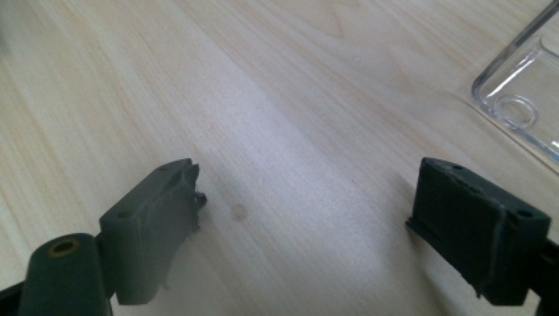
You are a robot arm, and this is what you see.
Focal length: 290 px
Report the point-to-point distance between point [368, 92] and point [488, 63]. Answer in m.
approx. 0.058 meters
If I drew a straight line from point [524, 224] to point [462, 107], how long would it be in m?
approx. 0.075 meters
Depth estimate for point [368, 92], please. Answer in m.
approx. 0.122 meters
How far off is point [169, 246] from whoever took this picture in m?
approx. 0.073 meters
Guess how far point [500, 46] is from the lens. Answer in m.
approx. 0.131 meters
How far is point [488, 63] from where the picture was taken in m?
approx. 0.127 meters
